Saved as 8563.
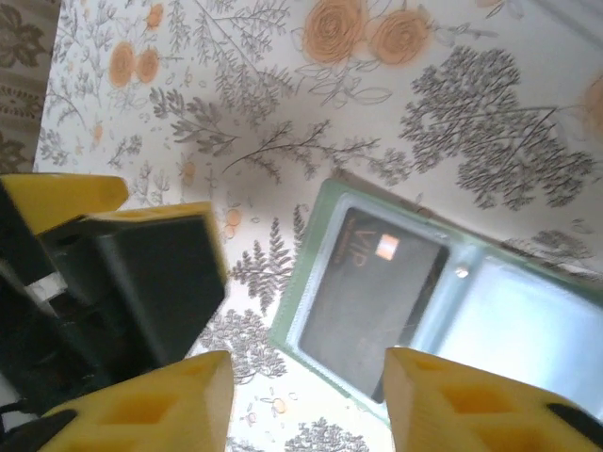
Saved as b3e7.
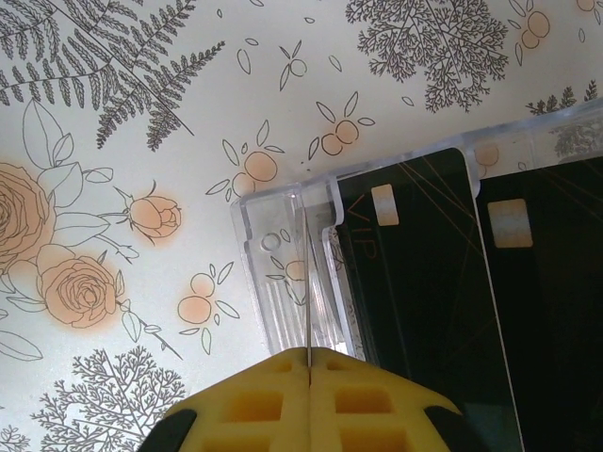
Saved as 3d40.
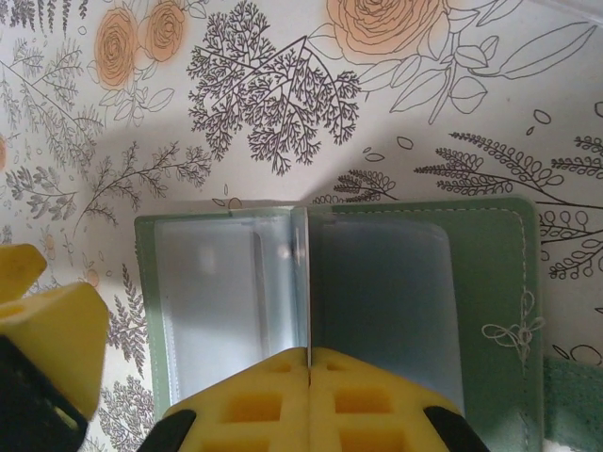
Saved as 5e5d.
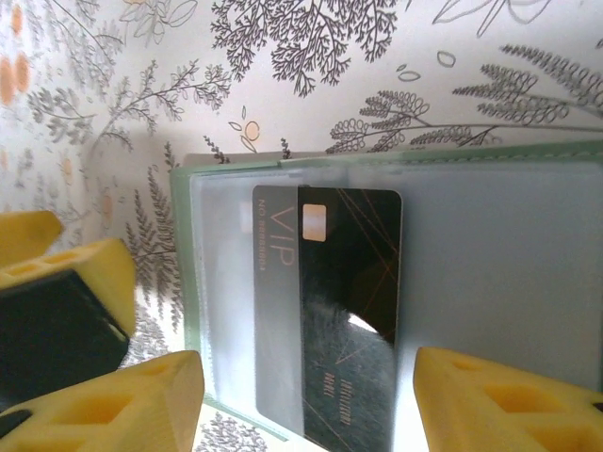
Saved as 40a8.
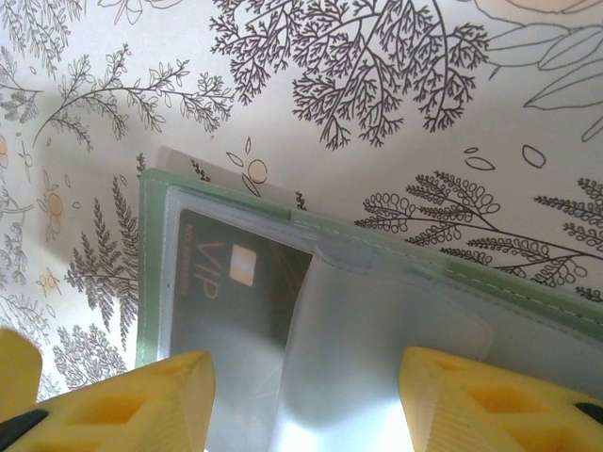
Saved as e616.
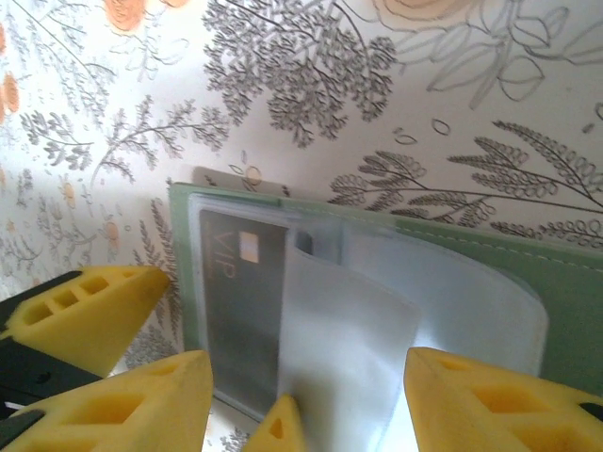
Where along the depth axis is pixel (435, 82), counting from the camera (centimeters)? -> About 9.7 centimetres.
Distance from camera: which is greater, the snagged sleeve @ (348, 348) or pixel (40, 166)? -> Pixel (40, 166).
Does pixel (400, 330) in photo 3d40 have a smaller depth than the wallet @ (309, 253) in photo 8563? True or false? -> True.
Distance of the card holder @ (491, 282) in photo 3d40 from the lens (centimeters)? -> About 9.8 centimetres.
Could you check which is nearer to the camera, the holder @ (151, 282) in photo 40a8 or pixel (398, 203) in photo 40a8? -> Pixel (398, 203) in photo 40a8.
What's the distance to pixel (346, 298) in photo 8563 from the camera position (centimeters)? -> About 19.9 centimetres.
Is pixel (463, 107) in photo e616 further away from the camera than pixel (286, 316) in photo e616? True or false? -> False.
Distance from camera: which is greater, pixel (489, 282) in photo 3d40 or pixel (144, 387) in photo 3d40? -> Pixel (144, 387) in photo 3d40.
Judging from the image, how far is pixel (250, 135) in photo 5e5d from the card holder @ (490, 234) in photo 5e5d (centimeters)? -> About 9.1 centimetres.
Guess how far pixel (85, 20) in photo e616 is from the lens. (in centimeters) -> About 19.5 centimetres.
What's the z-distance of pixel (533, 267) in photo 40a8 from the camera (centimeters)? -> About 7.9 centimetres.
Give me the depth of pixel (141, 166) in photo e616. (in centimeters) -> About 18.8 centimetres.
